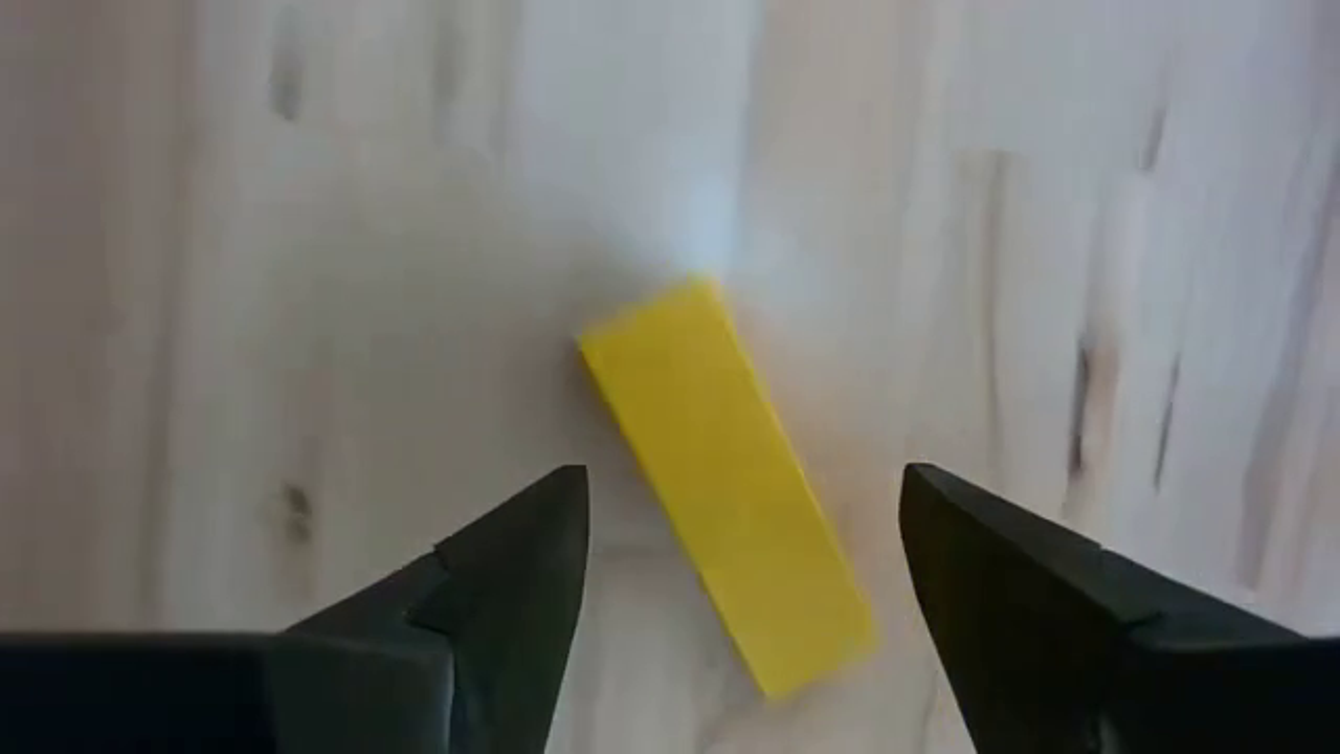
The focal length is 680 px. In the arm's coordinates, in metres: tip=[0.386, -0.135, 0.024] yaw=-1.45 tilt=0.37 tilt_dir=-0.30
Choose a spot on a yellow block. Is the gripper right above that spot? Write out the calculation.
Yellow block: at (666, 359)
Spot straight below the gripper: (735, 489)
Gap right in the image: about -0.011 m
Gap up in the image: about 0.022 m
Image right, in the arm's axes = (cos(yaw), sin(yaw)) = (cos(-1.45), sin(-1.45)) = (0.121, -0.993)
Image up, in the arm's axes = (-sin(yaw), cos(yaw)) = (0.993, 0.121)
Move = gap right * image right + gap up * image up = -0.011 * (0.121, -0.993) + 0.022 * (0.993, 0.121) = (0.021, 0.014) m
Target = tip + move = (0.386, -0.135) + (0.021, 0.014) = (0.407, -0.121) m
Distance to move = sqrt(0.021^2 + 0.014^2) = 0.025 m
Lined up (within 0.02 m)? 0.025 >= 0.02, so no
